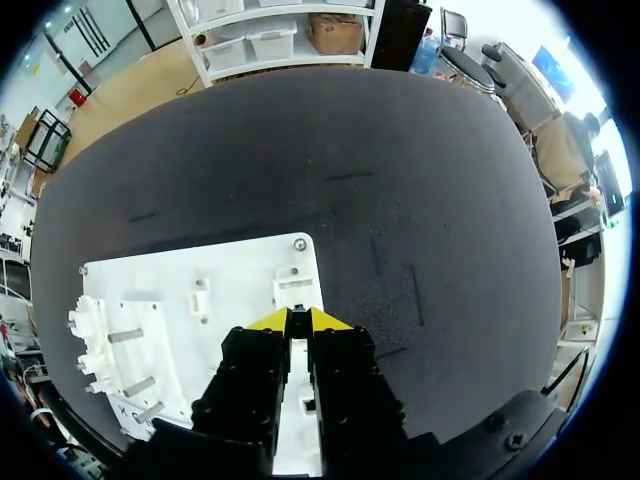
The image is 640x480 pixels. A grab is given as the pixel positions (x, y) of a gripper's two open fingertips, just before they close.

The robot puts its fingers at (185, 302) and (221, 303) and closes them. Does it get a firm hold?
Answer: Yes

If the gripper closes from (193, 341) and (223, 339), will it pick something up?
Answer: No

